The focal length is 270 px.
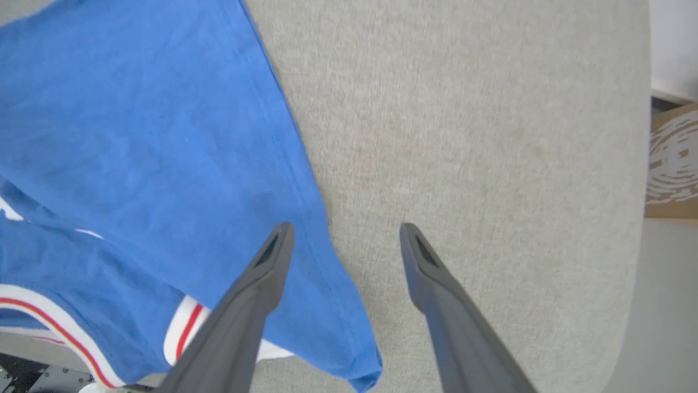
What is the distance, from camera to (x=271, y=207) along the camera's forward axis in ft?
0.622

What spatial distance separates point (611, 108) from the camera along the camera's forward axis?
22.3 cm

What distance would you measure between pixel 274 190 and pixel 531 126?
0.684 feet

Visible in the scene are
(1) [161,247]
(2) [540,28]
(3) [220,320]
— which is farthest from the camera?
(2) [540,28]

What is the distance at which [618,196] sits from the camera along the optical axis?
0.221 metres

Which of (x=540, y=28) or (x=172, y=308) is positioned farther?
(x=540, y=28)

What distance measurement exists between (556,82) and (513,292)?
6.97 inches

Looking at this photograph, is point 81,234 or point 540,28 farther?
point 540,28

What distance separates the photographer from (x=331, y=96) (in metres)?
0.197

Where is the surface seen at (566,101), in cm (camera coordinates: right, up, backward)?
(18.4, 7.8, -21.8)

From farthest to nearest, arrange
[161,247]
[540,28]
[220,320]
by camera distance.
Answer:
[540,28], [161,247], [220,320]

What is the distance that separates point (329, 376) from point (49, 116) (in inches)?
11.12

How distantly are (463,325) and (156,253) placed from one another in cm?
19.9

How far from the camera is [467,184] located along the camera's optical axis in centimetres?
20.5

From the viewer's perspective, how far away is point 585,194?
217 millimetres

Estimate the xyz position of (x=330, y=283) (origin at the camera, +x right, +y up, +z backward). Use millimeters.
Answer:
(-12, -62, -190)

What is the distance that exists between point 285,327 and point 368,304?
62 millimetres

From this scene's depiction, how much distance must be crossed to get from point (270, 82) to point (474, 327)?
0.190 metres

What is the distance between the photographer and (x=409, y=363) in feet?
0.688

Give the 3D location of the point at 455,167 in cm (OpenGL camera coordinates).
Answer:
(8.2, 2.1, -20.4)

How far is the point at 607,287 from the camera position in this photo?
0.220 m

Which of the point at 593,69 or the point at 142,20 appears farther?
the point at 593,69

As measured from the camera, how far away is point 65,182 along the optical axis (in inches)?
7.26
